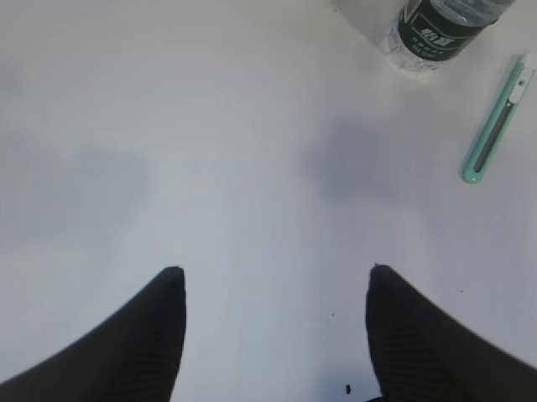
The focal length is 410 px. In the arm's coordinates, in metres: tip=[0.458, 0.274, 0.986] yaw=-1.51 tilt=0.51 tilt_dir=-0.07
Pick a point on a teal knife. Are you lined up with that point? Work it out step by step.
Teal knife: at (497, 122)
Going straight down, the gripper lands at: (253, 263)
Gap right in the picture ≈ 0.206 m
Gap up in the picture ≈ 0.119 m
Picture right, in the arm's axes = (cos(yaw), sin(yaw)) = (cos(-1.51), sin(-1.51)) = (0.061, -0.998)
Picture up, in the arm's axes = (-sin(yaw), cos(yaw)) = (0.998, 0.061)
Move = gap right * picture right + gap up * picture up = 0.206 * (0.061, -0.998) + 0.119 * (0.998, 0.061) = (0.131, -0.198) m
Target = tip + move = (0.458, 0.274) + (0.131, -0.198) = (0.589, 0.076) m
Distance to move = sqrt(0.131^2 + (-0.198)^2) = 0.237 m
Lined up (within 0.02 m)? 0.237 >= 0.02, so no
